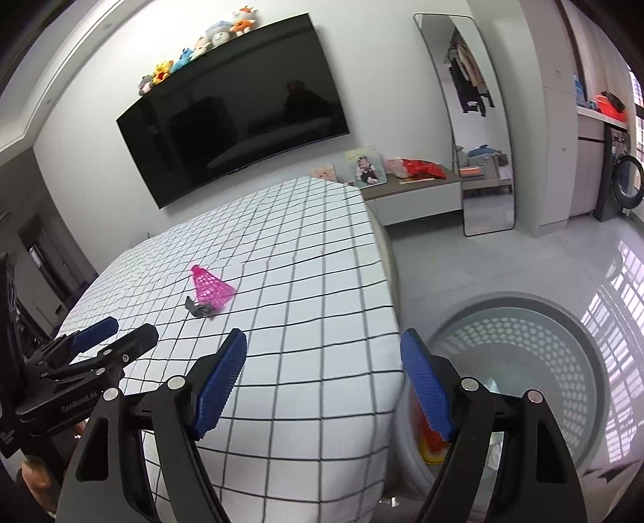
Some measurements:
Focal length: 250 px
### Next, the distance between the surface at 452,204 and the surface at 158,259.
147.6 centimetres

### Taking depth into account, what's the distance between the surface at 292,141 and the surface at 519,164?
143.4 centimetres

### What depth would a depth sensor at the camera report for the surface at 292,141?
126.6 centimetres

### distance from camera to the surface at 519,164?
108.8 centimetres

